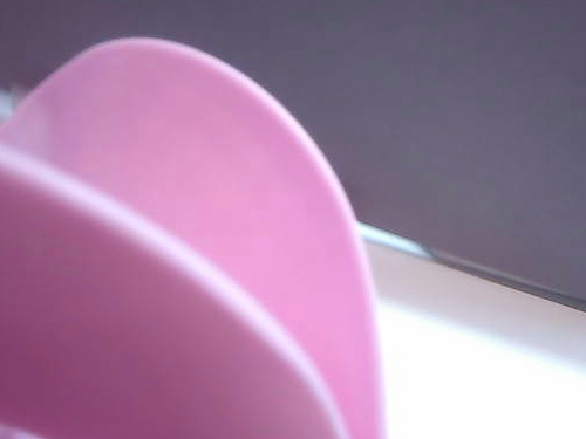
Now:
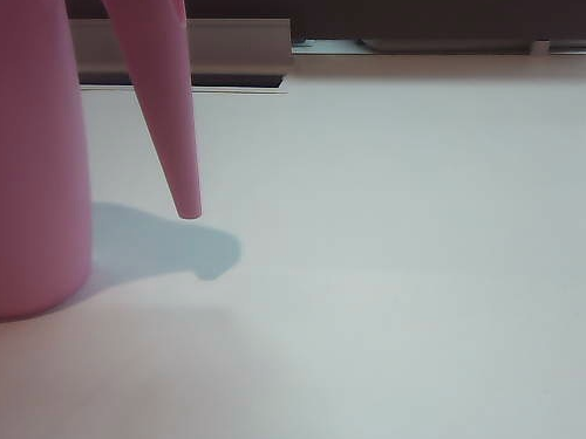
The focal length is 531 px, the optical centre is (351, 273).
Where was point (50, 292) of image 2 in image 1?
out of view
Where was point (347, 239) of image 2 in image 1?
out of view
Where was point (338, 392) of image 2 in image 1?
out of view
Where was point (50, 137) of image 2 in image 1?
out of view
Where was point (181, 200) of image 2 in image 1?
out of view
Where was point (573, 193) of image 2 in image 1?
out of view
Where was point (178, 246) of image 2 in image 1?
out of view
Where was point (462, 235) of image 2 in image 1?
out of view
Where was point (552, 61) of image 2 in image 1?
out of view
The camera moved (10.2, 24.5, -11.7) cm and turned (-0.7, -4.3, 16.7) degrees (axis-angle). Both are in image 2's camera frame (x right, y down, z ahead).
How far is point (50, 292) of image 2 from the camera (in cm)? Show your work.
In image 1: out of view, so can't triangulate
Estimated depth ≈ 31.2 cm
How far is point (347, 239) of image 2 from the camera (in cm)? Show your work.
In image 1: out of view, so can't triangulate
Estimated depth ≈ 37.0 cm
